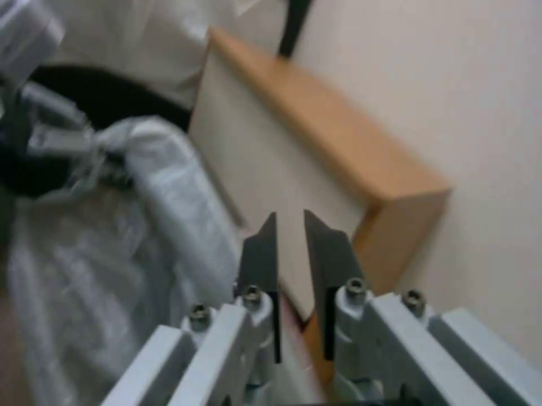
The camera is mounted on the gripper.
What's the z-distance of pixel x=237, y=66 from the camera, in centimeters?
Approximately 42.3 centimeters.

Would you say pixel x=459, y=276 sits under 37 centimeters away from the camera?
No.

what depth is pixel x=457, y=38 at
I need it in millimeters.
Approximately 513 millimeters.

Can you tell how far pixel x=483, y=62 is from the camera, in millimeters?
Approximately 489 millimeters.

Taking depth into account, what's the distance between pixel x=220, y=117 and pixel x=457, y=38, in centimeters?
Approximately 45.8 centimeters.

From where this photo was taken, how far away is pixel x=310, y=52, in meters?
Approximately 0.740 meters.

